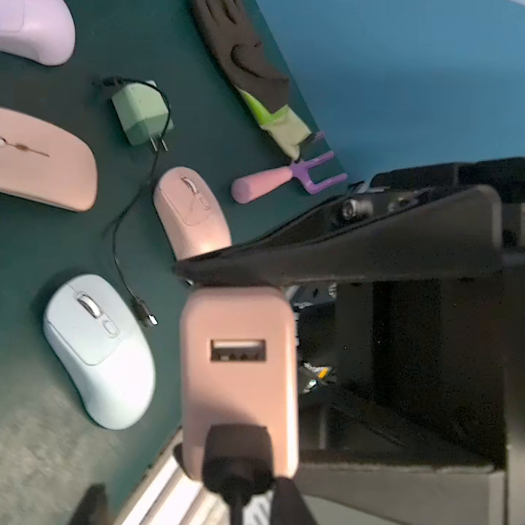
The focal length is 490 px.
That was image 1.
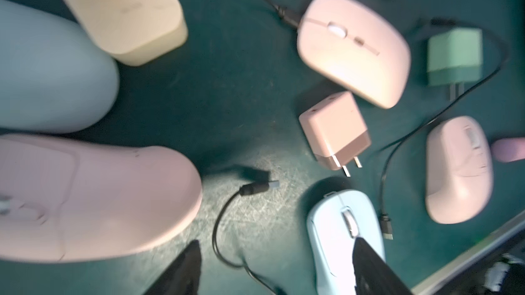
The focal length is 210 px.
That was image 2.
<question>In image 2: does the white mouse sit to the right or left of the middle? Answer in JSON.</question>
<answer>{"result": "right"}</answer>
